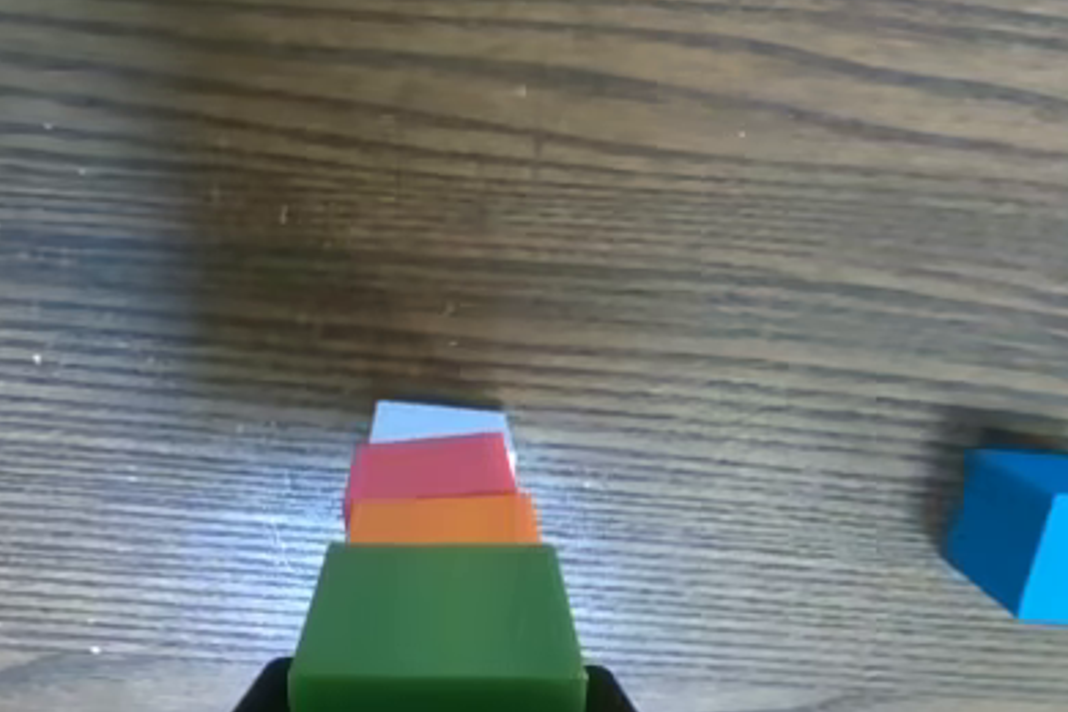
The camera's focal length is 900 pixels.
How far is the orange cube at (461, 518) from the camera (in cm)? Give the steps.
Physical span: about 2.5 cm
Endpoints: (351, 518), (535, 518)
Span in the image = 535 - 351 = 184 px
Depth = focal length * physical span / span in the image = 900 * 2.5 / 184 = 12.2 cm
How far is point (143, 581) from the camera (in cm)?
19.2
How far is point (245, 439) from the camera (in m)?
0.183
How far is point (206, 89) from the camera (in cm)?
16.3
